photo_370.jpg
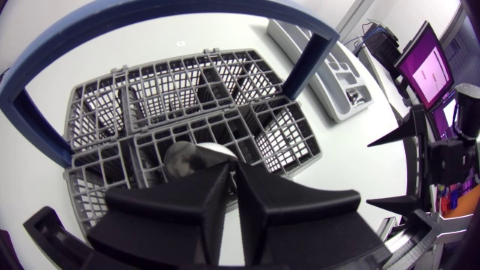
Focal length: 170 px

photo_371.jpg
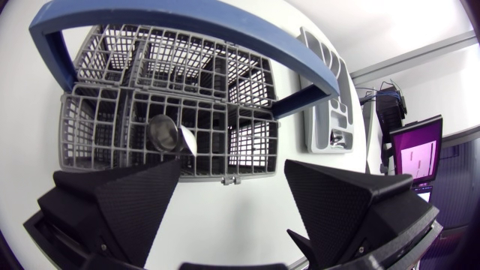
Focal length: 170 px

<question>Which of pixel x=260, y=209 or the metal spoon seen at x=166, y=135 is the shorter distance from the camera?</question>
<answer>The metal spoon seen at x=166, y=135.</answer>
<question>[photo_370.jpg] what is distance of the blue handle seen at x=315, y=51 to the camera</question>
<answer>About 112 mm.</answer>
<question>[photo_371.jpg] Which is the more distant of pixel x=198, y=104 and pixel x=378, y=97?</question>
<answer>Pixel x=378, y=97.</answer>
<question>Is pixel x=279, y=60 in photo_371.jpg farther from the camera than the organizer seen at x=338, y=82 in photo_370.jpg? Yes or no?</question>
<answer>No.</answer>
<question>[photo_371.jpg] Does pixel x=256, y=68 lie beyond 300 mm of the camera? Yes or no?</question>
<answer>No.</answer>
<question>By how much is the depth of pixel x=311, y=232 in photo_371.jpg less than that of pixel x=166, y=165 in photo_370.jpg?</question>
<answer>29 mm.</answer>
